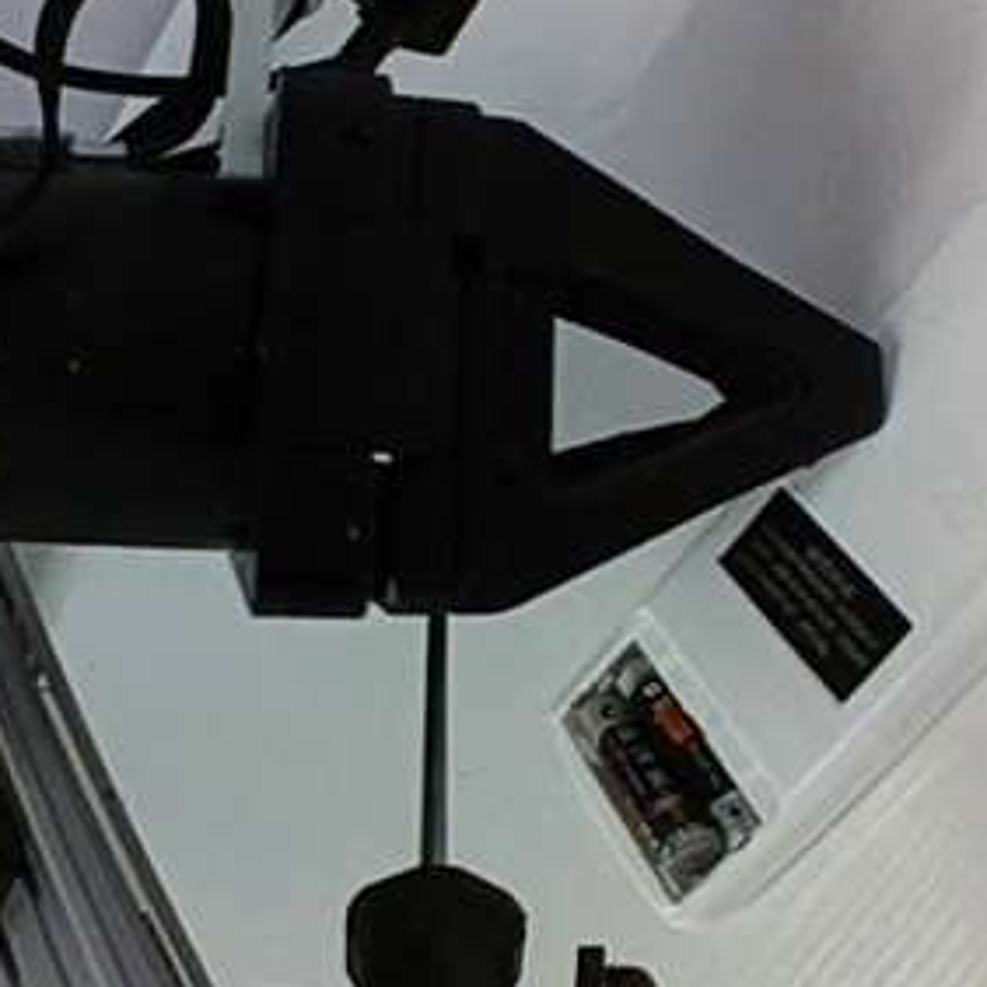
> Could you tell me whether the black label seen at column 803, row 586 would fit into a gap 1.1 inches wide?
yes
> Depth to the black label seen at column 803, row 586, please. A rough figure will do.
~19 centimetres
